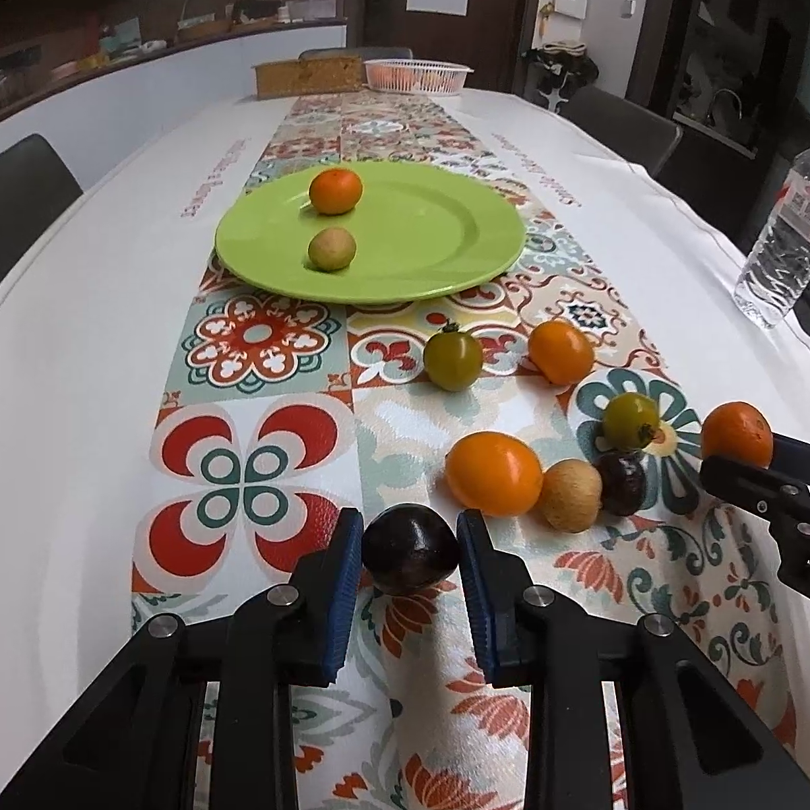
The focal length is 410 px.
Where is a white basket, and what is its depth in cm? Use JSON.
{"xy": [386, 74], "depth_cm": 69.5}
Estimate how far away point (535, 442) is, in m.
0.178
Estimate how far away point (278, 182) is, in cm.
29.1
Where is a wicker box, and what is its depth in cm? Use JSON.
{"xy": [295, 77], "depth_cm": 66.8}
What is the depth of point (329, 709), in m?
0.109
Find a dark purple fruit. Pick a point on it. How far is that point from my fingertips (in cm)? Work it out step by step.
Where the fingertips would meet: pixel (409, 523), depth ≈ 13.1 cm
Dark purple fruit: pixel (408, 545), depth ≈ 10.7 cm
Forward = object depth - fingertip depth = 10.7 - 13.1 = -2.4 cm
Right of the fingertips ≈ 0.0 cm
Down from the fingertips ≈ 0.0 cm
Total distance = √(forward² + right² + down²) = √((-2.4)² + 0.0² + 0.0²) = 2.4 cm
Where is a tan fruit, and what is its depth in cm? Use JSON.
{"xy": [570, 500], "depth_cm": 13.8}
